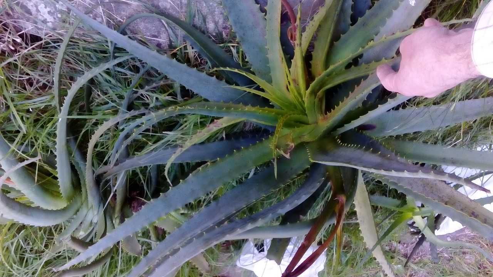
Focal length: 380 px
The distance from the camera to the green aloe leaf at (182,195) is 60.2 cm.
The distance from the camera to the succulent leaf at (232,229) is 54.8 cm.
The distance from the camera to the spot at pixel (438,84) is 41.0 cm.
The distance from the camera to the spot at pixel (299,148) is 61.8 cm.
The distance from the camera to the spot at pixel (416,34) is 43.4 cm.
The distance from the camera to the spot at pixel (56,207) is 67.5 cm.
